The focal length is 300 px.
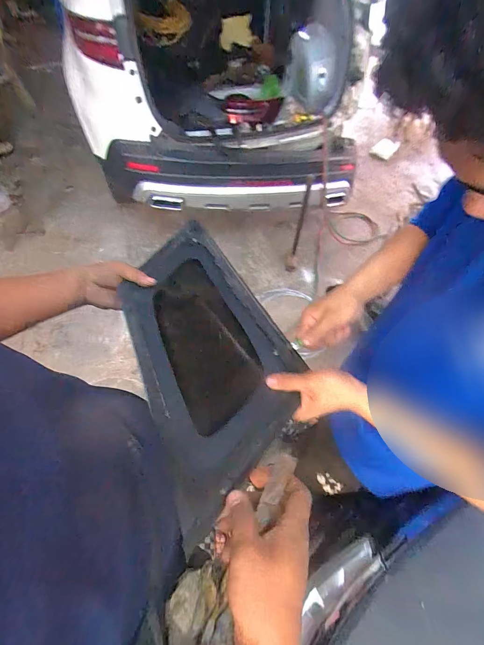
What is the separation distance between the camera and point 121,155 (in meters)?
1.567

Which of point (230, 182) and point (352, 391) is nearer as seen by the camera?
point (352, 391)

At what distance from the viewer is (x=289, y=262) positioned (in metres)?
1.950

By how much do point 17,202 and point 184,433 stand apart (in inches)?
86.27

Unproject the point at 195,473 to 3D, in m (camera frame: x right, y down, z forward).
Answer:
(-0.055, 0.180, 0.360)

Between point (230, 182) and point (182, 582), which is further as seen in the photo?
point (230, 182)

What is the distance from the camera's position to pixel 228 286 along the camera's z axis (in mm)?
588

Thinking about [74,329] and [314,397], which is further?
[74,329]

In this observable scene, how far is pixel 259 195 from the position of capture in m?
1.763

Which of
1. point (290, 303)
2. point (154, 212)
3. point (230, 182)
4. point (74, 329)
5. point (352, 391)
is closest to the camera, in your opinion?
point (352, 391)

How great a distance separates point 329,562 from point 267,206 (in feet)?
5.526

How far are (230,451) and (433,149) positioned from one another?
2.808 m

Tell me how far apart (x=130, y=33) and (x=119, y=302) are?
1.410 m

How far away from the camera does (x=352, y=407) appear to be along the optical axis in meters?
0.430

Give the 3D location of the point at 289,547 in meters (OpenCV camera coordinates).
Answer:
(0.046, 0.215, 0.288)

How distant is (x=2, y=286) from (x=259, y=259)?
172.5cm

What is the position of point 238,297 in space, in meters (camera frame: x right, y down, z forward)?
(-0.006, -0.046, 0.570)

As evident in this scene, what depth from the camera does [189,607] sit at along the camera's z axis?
298mm

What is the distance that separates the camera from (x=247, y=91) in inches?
89.34

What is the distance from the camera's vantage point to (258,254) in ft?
7.052

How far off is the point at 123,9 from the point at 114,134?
0.480 metres

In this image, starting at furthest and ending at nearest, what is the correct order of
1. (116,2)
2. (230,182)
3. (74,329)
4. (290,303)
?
1. (290,303)
2. (230,182)
3. (116,2)
4. (74,329)

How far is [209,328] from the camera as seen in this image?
51.6cm
